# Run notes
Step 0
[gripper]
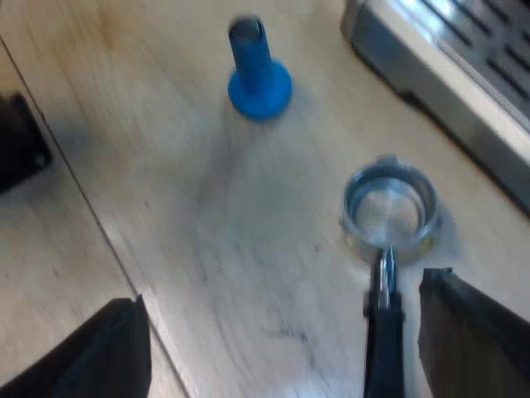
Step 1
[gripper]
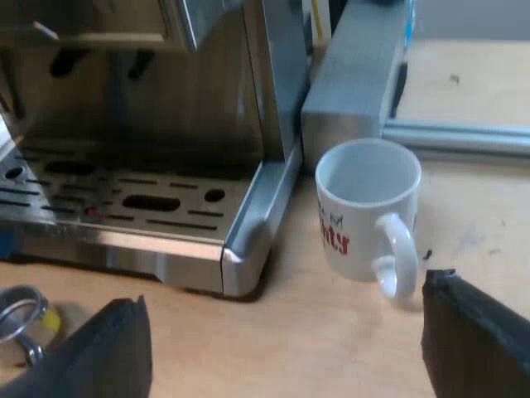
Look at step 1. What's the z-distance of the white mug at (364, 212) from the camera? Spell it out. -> thirty-seven centimetres
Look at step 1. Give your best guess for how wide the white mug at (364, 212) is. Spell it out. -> eight centimetres
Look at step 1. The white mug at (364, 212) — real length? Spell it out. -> twelve centimetres
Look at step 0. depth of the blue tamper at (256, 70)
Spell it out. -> thirty-six centimetres
